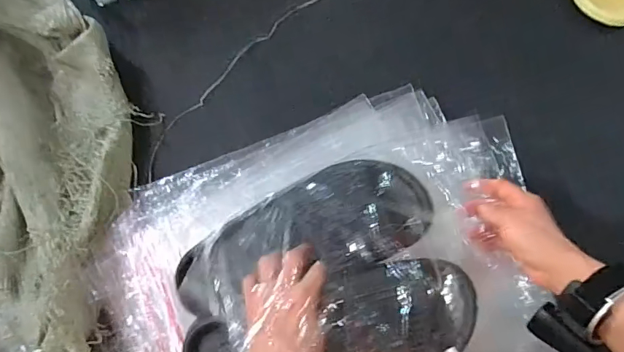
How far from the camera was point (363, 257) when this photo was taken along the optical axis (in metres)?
0.398

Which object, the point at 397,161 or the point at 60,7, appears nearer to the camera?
the point at 397,161

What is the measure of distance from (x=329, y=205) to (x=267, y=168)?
12.2 cm

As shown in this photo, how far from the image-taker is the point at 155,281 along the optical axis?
1.593ft

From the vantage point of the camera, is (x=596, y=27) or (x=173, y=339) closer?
(x=173, y=339)

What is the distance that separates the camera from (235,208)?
49.5 centimetres

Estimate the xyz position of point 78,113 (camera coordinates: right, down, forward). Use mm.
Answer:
(-307, -82, 573)

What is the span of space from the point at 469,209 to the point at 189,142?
14.09 inches

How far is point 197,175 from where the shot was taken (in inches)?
20.64

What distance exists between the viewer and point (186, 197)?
0.509m

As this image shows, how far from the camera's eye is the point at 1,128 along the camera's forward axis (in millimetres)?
523

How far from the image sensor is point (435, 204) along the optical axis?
1.514 feet

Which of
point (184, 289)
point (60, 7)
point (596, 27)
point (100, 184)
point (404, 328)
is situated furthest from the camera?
point (596, 27)

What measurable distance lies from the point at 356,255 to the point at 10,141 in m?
0.432

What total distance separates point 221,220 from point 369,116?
215mm

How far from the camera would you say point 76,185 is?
52.3cm

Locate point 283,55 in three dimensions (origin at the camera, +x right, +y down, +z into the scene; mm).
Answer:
(-40, -171, 618)

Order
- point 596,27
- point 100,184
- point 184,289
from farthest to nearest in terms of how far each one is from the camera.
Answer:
point 596,27 > point 100,184 > point 184,289

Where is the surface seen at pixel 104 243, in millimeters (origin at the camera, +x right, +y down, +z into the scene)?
(-235, 76, 494)

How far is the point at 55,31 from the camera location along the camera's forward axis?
56.8 centimetres

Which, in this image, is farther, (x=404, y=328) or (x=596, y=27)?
(x=596, y=27)

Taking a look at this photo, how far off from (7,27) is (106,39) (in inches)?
6.34

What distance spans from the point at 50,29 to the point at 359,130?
0.418 m
